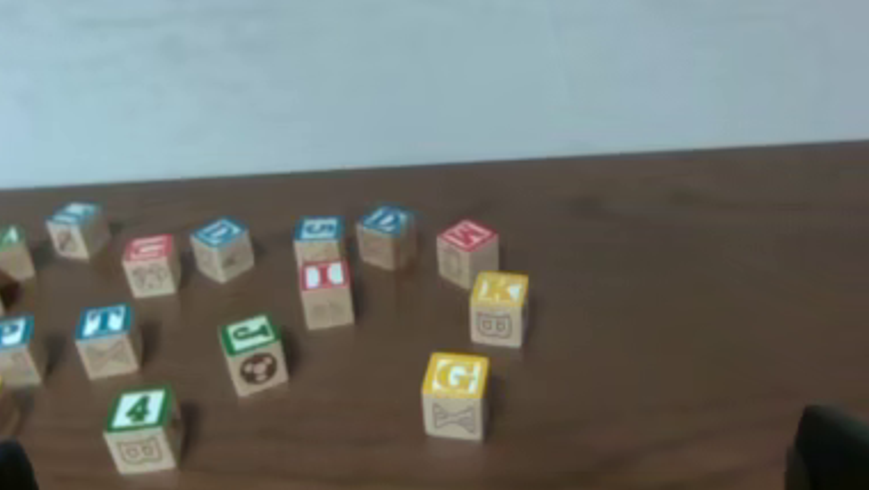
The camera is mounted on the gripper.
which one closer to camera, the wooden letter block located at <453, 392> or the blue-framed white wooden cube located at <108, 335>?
wooden letter block

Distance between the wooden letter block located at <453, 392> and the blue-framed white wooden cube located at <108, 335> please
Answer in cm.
20.2

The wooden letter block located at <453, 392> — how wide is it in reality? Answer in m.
0.029

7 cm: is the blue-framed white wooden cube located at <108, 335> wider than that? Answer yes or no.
No

